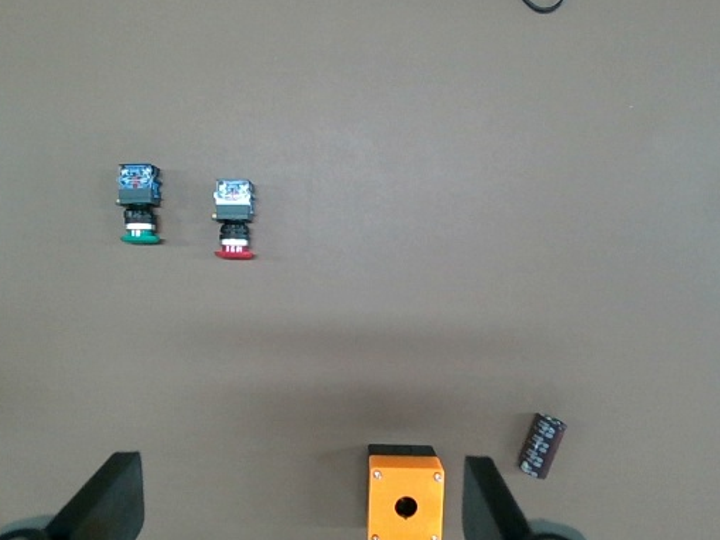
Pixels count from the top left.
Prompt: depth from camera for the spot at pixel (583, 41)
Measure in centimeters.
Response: 57.4 cm

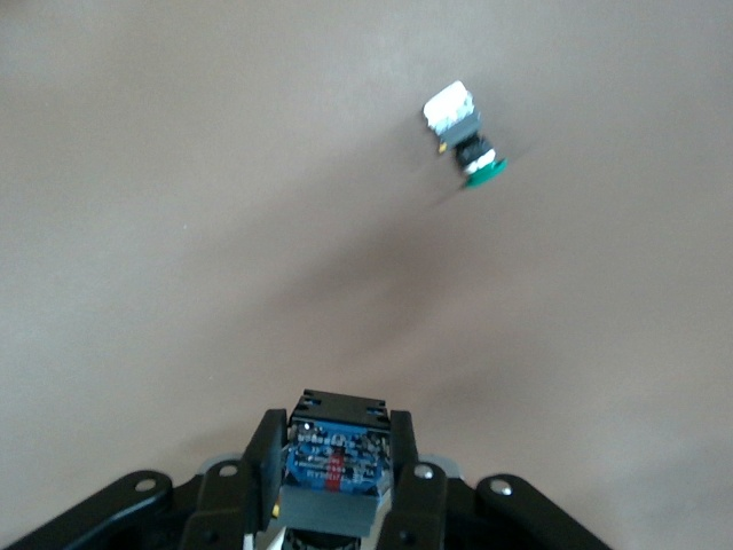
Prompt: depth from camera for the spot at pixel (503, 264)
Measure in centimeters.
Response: 41.1 cm

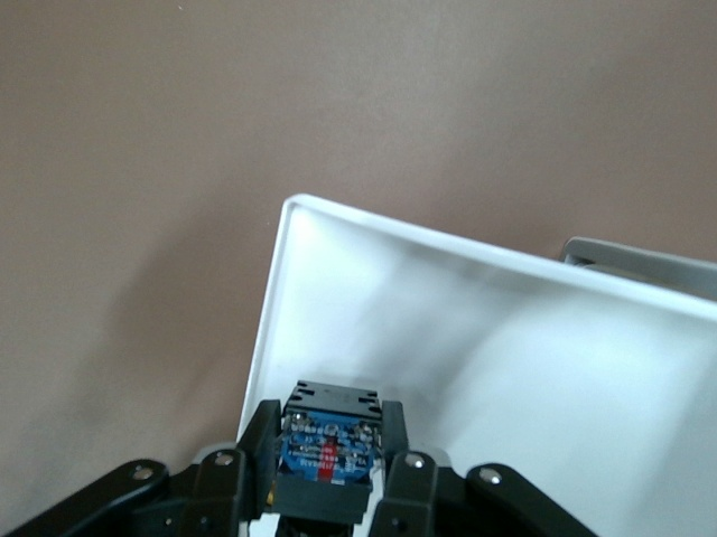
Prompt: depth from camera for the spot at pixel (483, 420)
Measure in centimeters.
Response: 18.7 cm

